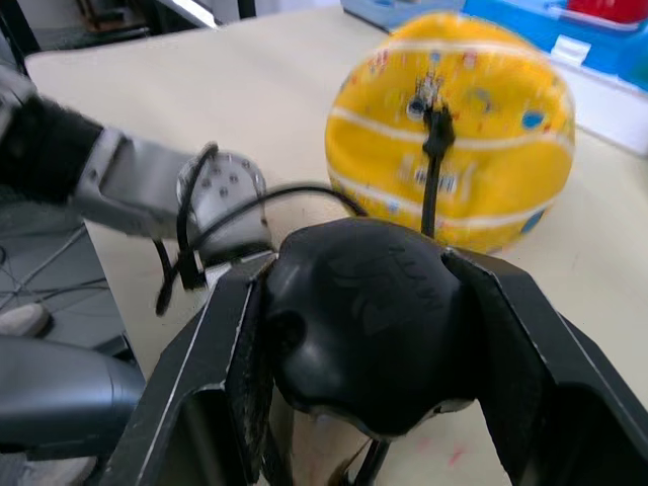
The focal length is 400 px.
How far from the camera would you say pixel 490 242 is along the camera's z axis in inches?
9.86

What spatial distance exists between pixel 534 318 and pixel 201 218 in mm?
204

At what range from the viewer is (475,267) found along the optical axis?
3.16 inches

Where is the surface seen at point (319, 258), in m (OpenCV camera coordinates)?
(-0.001, 0.004, 0.078)

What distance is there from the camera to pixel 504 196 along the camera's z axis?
0.239 meters

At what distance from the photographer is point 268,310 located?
0.076 m

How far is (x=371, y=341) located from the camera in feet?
0.223

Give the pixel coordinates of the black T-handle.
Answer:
(365, 324)

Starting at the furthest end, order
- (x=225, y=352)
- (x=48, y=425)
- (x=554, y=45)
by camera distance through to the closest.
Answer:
(x=554, y=45)
(x=48, y=425)
(x=225, y=352)

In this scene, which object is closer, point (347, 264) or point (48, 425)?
point (347, 264)

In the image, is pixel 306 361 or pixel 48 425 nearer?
pixel 306 361

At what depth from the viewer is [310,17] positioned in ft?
2.378

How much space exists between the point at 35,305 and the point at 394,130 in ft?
3.737

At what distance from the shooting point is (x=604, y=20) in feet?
1.479

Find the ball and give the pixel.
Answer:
(459, 131)

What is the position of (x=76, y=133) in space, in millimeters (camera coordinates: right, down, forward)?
(-143, -62, 228)

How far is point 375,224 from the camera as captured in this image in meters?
0.084

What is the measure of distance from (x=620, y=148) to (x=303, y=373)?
52.0 cm

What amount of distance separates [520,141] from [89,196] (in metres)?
0.257
